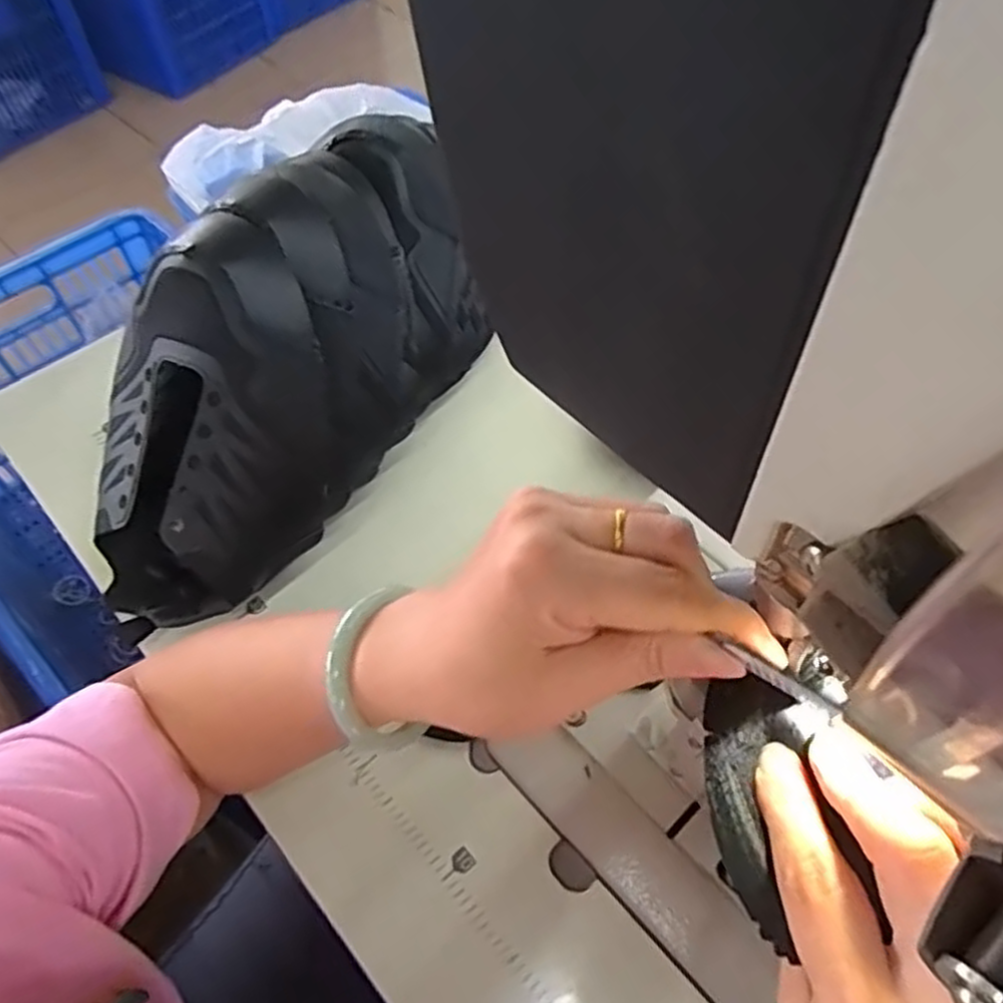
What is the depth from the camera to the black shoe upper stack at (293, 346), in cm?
45.4
